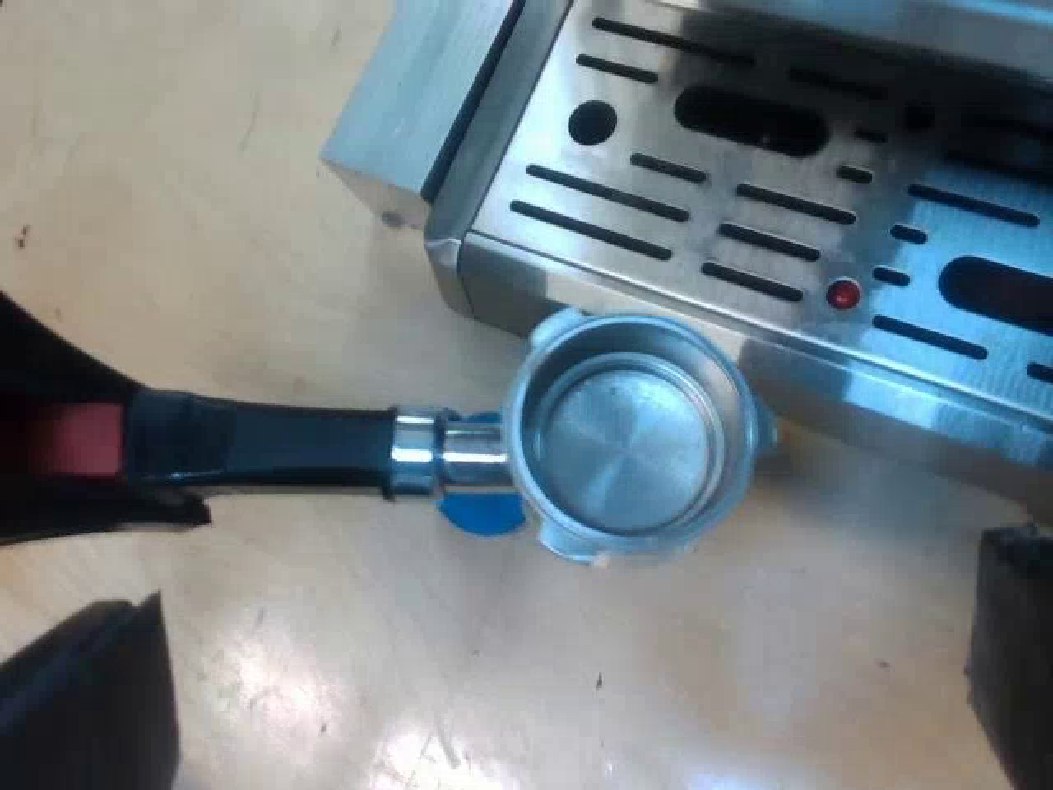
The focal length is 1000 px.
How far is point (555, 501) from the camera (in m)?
0.244
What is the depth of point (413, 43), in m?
0.422
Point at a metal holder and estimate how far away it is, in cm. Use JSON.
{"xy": [634, 436], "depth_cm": 25.1}
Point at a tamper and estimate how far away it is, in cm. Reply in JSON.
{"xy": [477, 514], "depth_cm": 40.2}
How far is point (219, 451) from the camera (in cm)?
26.4
